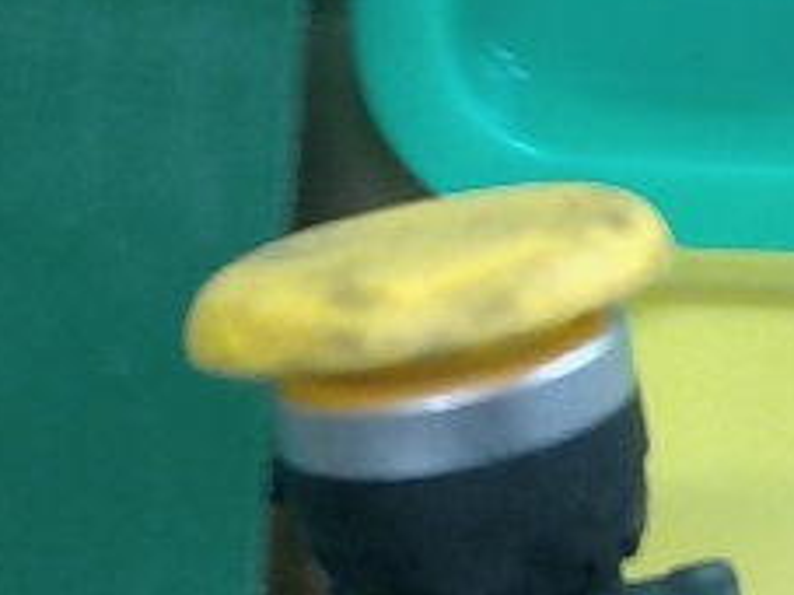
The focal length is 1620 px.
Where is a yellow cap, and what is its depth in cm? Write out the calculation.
Location: (417, 288)
Opposite edges: (187, 332), (668, 240)
Apparent span = sqrt((668 - 187)^2 + (332 - 240)^2) = 490 px
True span ≈ 4.1 cm
Depth = focal length * true span / apparent span = 1620 * 4.1 / 490 = 13.6 cm
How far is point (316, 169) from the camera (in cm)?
27.4
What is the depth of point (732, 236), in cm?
25.6
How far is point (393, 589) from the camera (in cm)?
13.4
